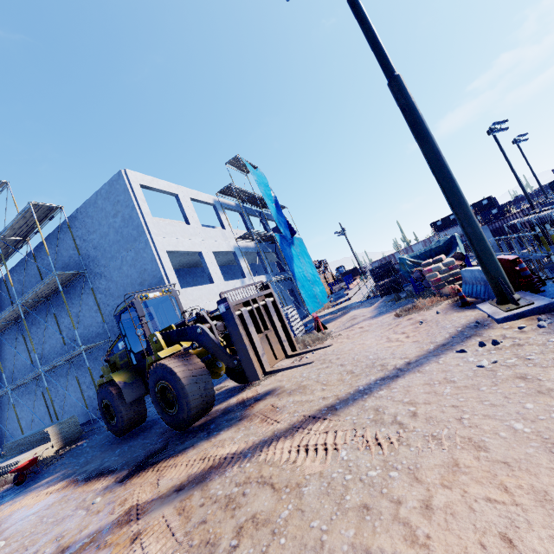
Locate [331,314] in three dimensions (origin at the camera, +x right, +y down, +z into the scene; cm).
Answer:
(364, 253, 1864)

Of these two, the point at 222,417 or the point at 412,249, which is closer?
the point at 222,417

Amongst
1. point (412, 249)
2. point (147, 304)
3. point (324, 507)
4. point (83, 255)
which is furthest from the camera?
point (412, 249)

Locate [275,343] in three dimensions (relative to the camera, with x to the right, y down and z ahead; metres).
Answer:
(-0.04, 1.85, 7.74)

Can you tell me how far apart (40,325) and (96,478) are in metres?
16.6

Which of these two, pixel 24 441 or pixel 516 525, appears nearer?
pixel 516 525

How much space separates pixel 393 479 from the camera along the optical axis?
2.82 meters

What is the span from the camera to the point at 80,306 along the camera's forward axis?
16.6m

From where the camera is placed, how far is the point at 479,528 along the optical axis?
1.99 meters

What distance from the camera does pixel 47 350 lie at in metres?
18.4

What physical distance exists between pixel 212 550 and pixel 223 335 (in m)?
6.79

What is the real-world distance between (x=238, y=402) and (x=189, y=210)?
13.6m

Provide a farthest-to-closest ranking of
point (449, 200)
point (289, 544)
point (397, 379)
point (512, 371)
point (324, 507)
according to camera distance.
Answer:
point (449, 200), point (397, 379), point (512, 371), point (324, 507), point (289, 544)

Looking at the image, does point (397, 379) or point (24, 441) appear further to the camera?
point (24, 441)

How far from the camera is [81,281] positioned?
53.8 ft

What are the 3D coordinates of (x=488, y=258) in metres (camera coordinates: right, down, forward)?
(4.49, -0.39, 5.87)

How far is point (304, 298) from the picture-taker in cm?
2420

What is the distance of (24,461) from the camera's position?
421 inches

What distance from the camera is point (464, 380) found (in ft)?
13.3

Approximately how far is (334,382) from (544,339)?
3.90 meters

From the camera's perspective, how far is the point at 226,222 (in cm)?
2162

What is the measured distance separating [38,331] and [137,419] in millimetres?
14438

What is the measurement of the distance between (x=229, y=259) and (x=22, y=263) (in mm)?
14314
